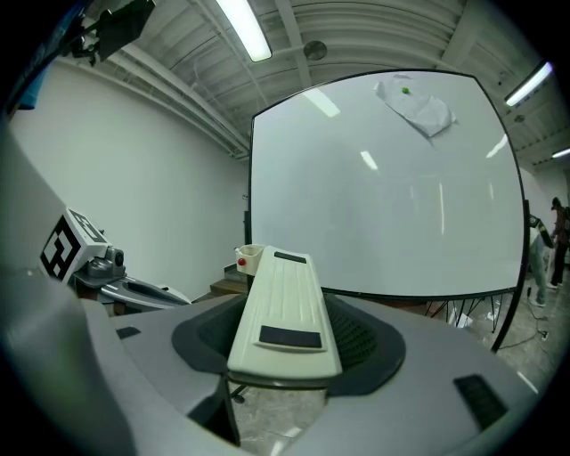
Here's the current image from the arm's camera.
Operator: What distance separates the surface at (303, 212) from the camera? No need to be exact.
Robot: 51 cm
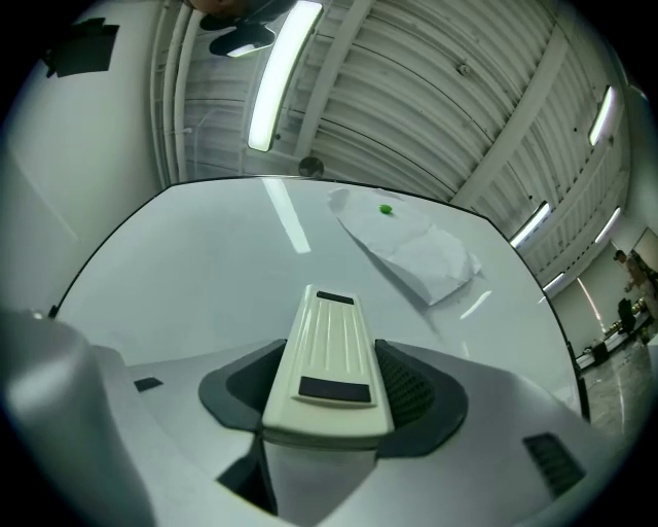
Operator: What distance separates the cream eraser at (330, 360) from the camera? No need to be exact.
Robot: 7 cm
